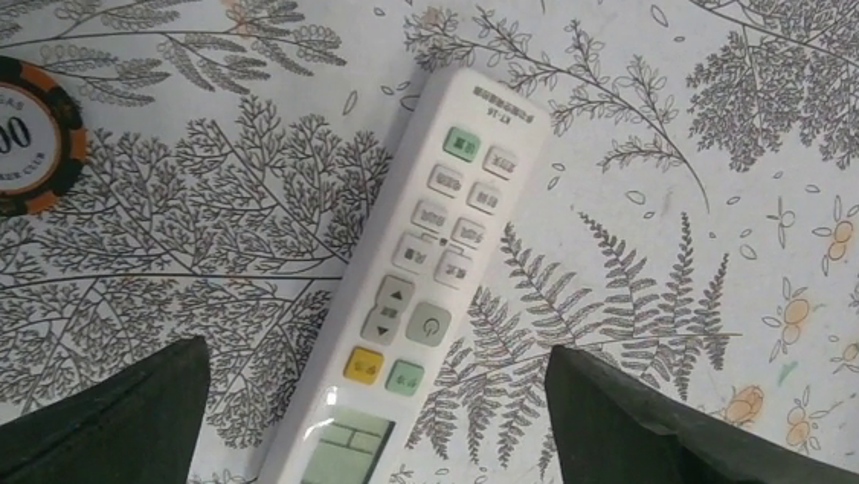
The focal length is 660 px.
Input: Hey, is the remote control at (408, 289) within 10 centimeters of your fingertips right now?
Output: Yes
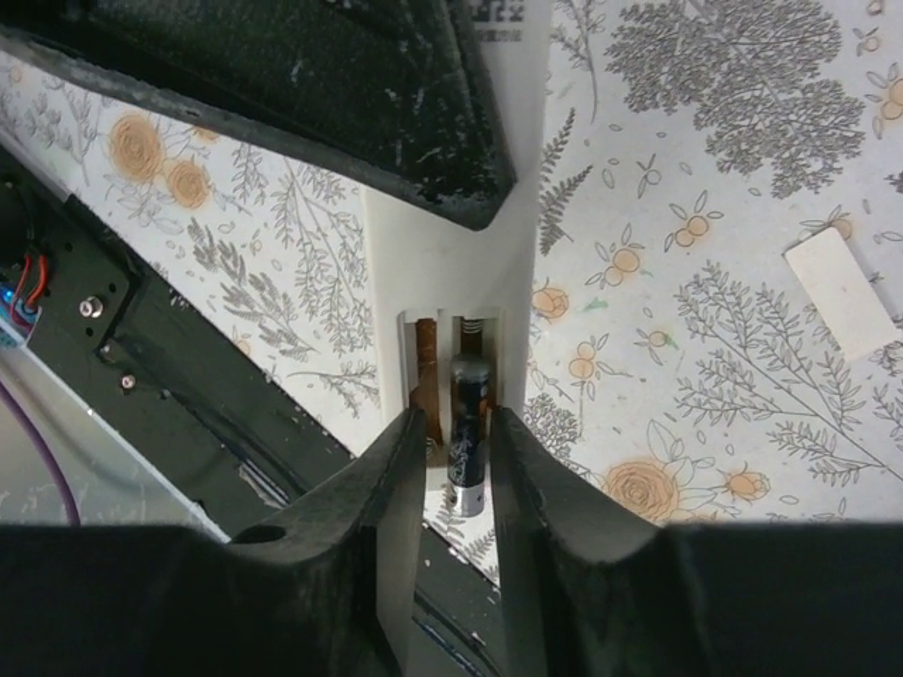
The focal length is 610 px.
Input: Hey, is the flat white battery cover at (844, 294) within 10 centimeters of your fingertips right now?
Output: No
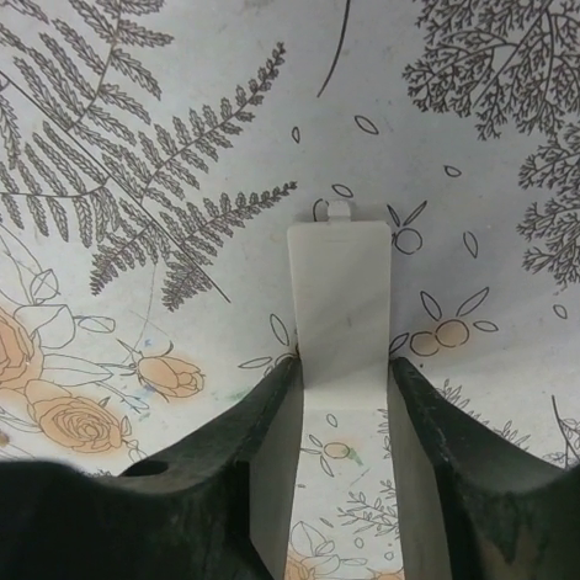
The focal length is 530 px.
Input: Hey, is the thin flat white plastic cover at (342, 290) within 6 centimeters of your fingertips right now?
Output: Yes
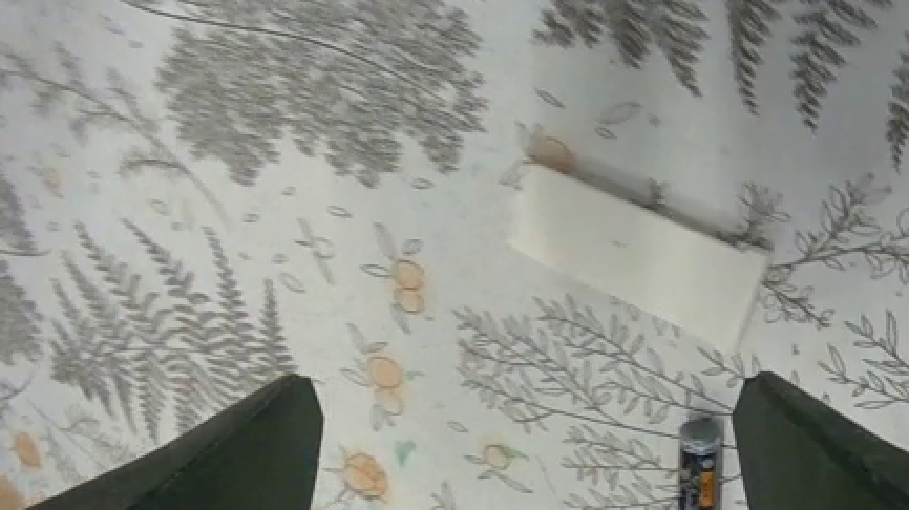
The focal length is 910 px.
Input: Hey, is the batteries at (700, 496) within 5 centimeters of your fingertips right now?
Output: No
